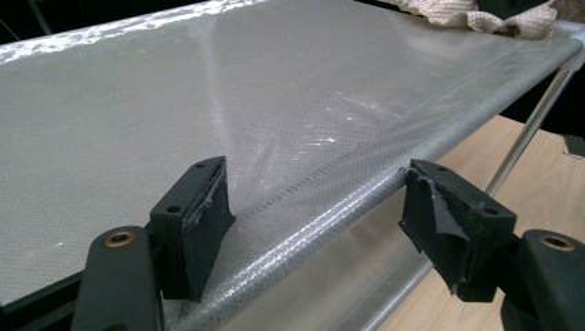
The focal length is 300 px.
Prompt: What is the depth value of the surface at (224, 286)?
a) 7.8 centimetres
b) 12.9 centimetres
Response: a

Prompt: distance from camera to the surface at (7, 164)?
a) 17.2 centimetres
b) 24.7 centimetres
Response: a

Prompt: Note to self: check how much farther the surface at (171, 106) is from the camera than the surface at (207, 199).
a) 22.2 centimetres
b) 13.1 centimetres
c) 37.7 centimetres
Response: b

Prompt: Report the depth value at the surface at (193, 142).
a) 10.0 centimetres
b) 60.8 centimetres
c) 18.2 centimetres
d) 33.3 centimetres
Response: c

Prompt: please estimate depth for the surface at (250, 102)
a) 21.4 centimetres
b) 14.0 centimetres
Response: a

Prompt: Need depth of the surface at (153, 37) from the camera.
a) 30.0 centimetres
b) 8.6 centimetres
c) 16.1 centimetres
Response: a

Prompt: Please compute the straight-line distance between the surface at (224, 286) and the surface at (250, 102).
a) 23.3 centimetres
b) 15.7 centimetres
Response: b

